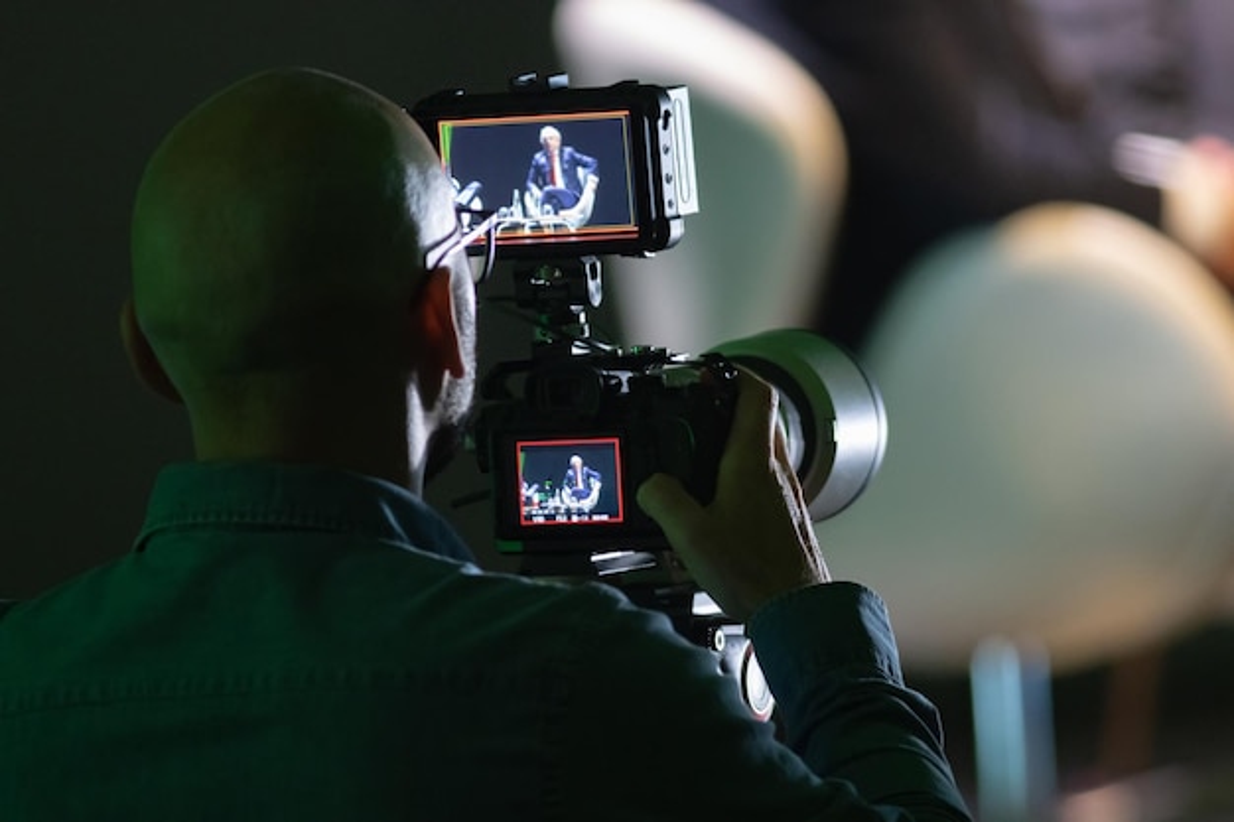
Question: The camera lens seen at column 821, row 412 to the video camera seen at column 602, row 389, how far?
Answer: 0.19 meters.

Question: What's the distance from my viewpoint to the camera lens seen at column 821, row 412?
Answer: 1.61 meters.

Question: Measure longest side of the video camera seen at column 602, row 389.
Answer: 0.38 meters.

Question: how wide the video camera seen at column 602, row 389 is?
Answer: 0.19 meters.

